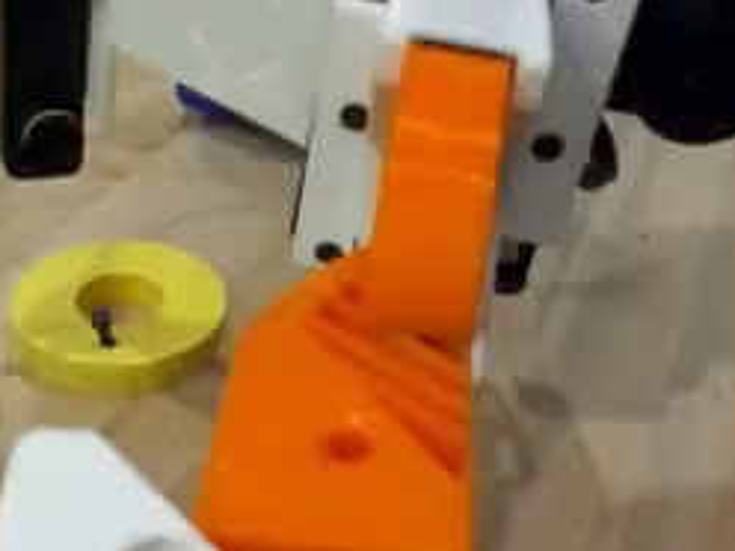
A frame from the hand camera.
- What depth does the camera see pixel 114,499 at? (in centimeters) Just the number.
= 13.5
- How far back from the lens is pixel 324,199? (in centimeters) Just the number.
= 27.0
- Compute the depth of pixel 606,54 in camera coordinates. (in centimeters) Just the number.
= 24.9
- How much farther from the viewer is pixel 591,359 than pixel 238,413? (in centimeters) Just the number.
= 29.6
